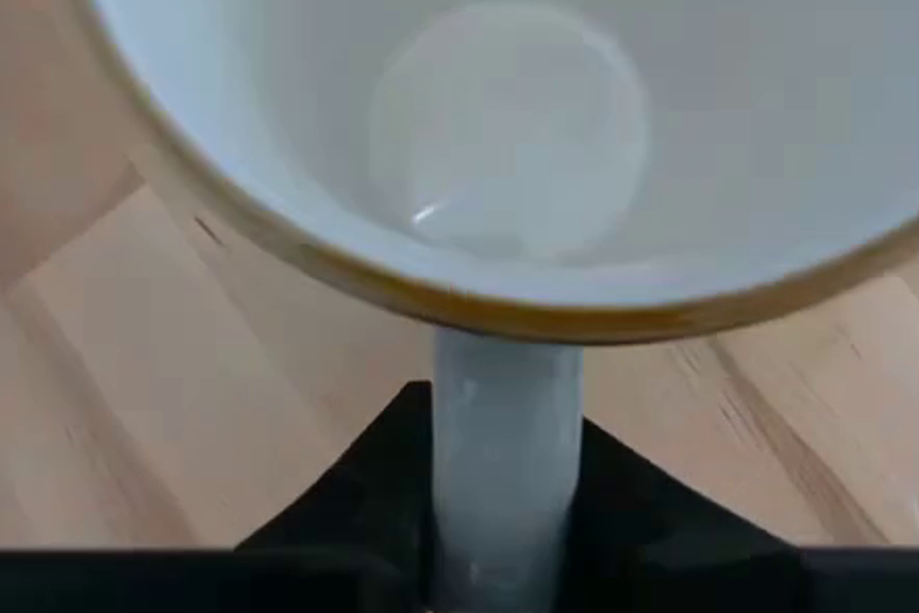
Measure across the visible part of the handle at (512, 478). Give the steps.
Actual span ~ 1.5 cm
Endpoints: (433, 478), (575, 479)
Span in the image = sqrt((575 - 433)**2 + (479 - 478)**2) = 142 px
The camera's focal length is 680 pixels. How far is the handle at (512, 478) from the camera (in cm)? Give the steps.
Depth = focal length * actual span / span in the image = 680 * 1.5 / 142 = 7.2 cm
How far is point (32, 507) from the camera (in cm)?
17.2
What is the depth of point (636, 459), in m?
0.077
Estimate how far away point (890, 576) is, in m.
0.035
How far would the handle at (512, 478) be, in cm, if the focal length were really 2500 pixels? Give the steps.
Depth = focal length * actual span / span in the image = 2500 * 1.5 / 142 = 26.4 cm
